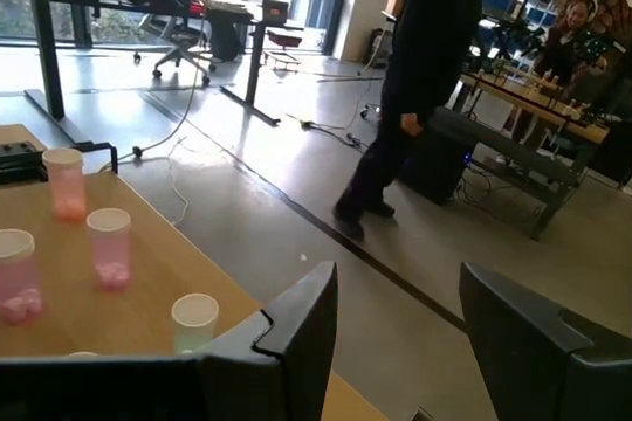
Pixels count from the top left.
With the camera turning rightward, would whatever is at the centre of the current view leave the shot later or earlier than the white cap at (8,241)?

later

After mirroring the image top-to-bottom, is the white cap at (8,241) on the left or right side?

left

